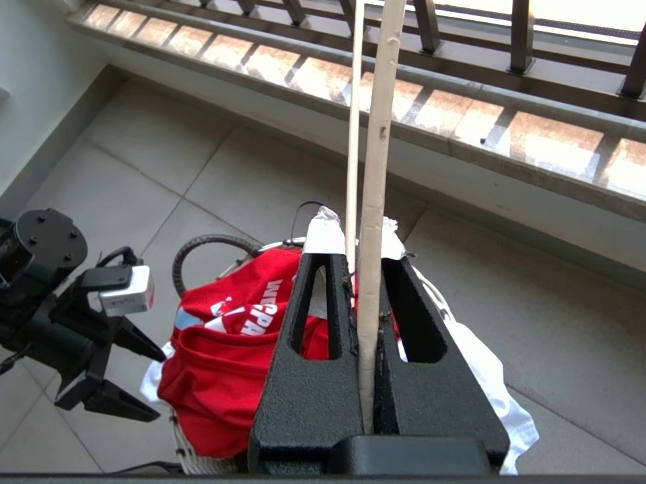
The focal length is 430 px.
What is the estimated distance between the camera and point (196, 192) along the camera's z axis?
1.133 meters

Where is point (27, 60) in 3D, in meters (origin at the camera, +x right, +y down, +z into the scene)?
(-0.855, -0.527, 1.236)

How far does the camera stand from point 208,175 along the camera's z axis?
1.139 m

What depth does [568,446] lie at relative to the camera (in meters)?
0.655

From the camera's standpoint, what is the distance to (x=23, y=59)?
48.27 inches

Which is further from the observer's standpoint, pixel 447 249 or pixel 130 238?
pixel 130 238

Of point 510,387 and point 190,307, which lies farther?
point 510,387

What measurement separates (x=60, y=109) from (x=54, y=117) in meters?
0.031

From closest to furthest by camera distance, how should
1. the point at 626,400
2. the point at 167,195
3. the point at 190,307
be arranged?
the point at 190,307
the point at 626,400
the point at 167,195

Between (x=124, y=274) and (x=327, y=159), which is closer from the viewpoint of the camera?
(x=124, y=274)

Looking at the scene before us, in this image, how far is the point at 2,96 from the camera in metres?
1.229

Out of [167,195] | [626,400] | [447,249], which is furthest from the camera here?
[167,195]

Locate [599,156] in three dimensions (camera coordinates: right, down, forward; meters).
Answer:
(0.328, -0.102, 0.522)

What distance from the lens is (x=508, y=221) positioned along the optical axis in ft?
2.452

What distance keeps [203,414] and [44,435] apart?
0.846 m

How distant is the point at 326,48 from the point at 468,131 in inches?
11.75

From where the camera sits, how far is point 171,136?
125.2 cm

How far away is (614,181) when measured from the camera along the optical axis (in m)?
0.506

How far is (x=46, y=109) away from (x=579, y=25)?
1.426 m

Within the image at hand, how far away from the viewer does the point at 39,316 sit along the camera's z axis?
1.179ft

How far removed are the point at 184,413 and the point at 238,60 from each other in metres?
0.659

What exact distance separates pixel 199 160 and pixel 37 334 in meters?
0.871

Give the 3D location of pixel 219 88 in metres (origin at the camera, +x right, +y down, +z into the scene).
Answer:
(-0.234, -0.346, 0.978)
